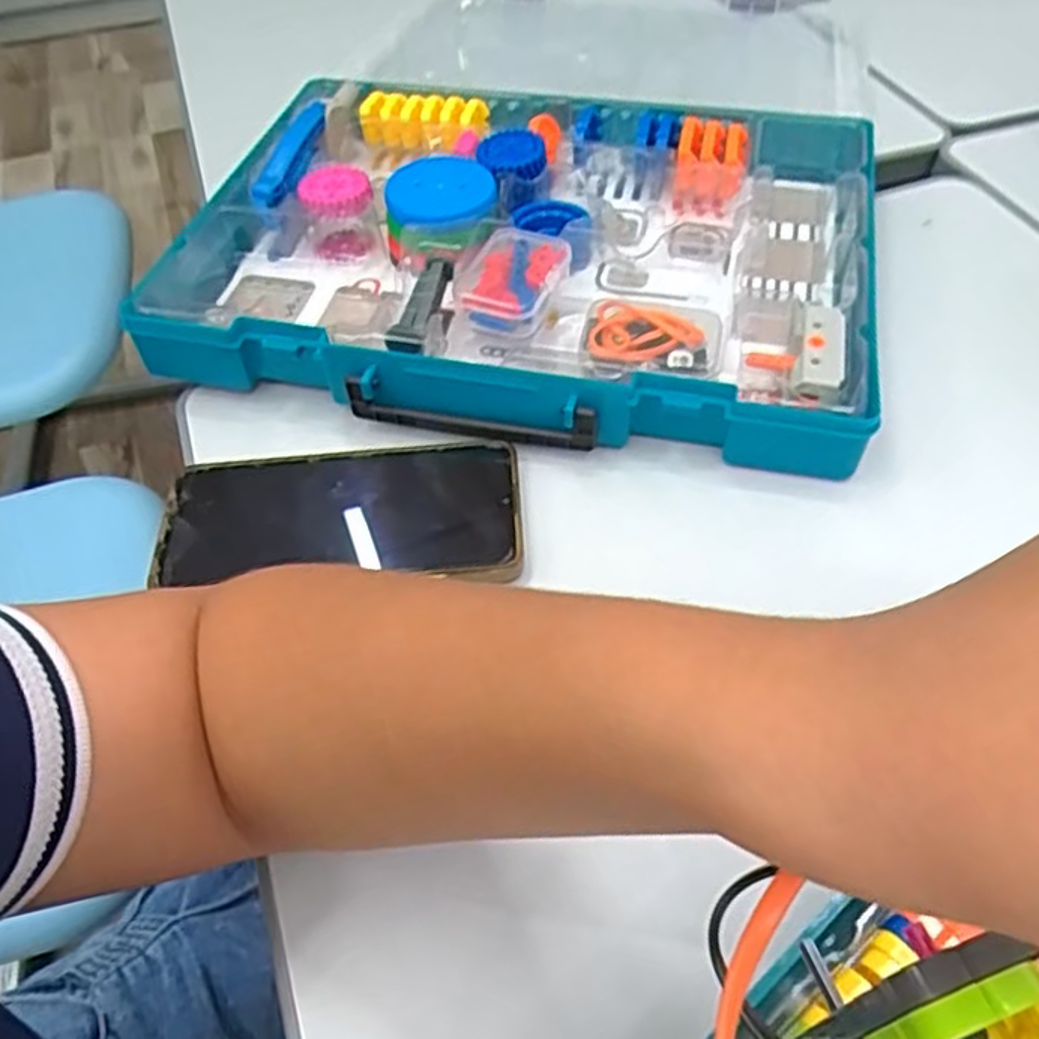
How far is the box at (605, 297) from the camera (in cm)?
47.6
